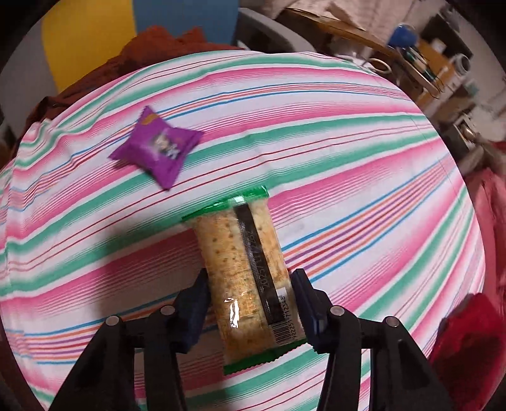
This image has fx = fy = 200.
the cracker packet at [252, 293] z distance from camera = 102 mm
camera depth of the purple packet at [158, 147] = 125 mm
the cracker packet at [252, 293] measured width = 45 mm
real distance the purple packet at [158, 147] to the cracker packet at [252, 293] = 119 mm
